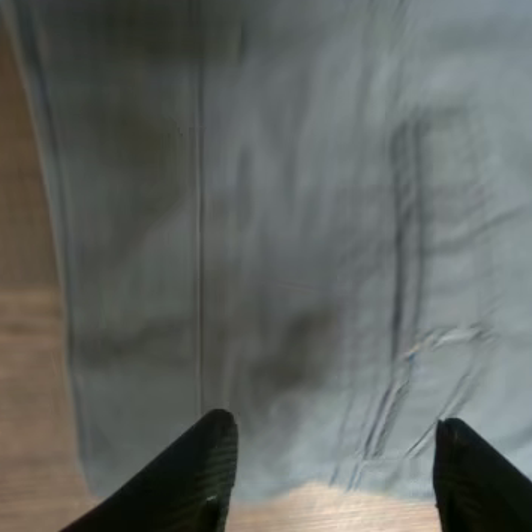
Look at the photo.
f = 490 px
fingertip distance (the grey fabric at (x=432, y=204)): 96 millimeters
